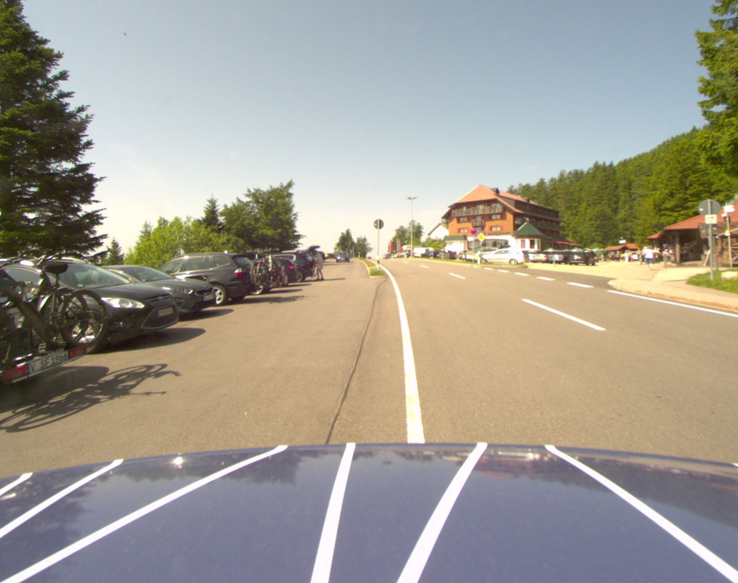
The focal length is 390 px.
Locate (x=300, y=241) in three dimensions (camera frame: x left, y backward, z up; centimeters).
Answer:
(932, -5082, 669)

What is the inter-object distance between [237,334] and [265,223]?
112ft

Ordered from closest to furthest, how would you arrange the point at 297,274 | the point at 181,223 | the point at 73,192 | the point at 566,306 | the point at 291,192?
the point at 566,306, the point at 73,192, the point at 297,274, the point at 181,223, the point at 291,192

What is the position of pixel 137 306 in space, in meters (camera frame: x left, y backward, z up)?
(3.89, -6.36, -0.23)

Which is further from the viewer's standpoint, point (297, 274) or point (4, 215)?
point (297, 274)

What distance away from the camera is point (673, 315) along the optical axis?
9316 millimetres

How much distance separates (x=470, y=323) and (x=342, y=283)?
37.7ft

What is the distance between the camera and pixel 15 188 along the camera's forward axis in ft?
37.6

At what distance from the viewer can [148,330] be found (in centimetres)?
645

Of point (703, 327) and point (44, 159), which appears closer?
point (703, 327)

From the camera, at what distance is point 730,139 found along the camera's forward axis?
1371 centimetres

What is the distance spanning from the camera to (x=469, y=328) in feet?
26.5

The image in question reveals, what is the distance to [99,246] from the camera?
15455 millimetres

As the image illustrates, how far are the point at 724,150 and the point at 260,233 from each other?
33.9 metres

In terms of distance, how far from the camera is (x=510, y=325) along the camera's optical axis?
8357 millimetres

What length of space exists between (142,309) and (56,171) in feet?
41.0

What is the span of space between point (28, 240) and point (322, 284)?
38.2ft

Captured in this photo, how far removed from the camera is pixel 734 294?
1194cm

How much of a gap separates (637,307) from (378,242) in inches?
559

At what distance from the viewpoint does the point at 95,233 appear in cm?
1528

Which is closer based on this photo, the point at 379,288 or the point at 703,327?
the point at 703,327

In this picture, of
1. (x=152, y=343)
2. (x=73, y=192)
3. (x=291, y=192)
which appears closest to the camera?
(x=152, y=343)

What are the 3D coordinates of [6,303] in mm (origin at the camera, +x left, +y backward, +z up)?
(3670, -3771, -117)
